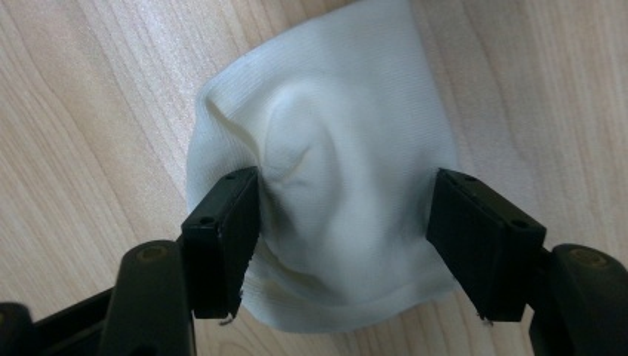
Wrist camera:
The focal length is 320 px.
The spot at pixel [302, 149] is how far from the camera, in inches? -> 4 inches
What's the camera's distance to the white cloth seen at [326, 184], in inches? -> 4 inches
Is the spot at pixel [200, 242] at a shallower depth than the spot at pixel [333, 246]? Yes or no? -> Yes
